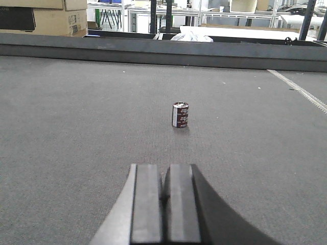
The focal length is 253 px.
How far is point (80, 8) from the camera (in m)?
1.00
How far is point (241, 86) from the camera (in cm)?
71.9
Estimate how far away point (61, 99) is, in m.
0.59
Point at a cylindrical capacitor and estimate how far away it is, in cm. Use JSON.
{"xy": [180, 114], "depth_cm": 47.2}
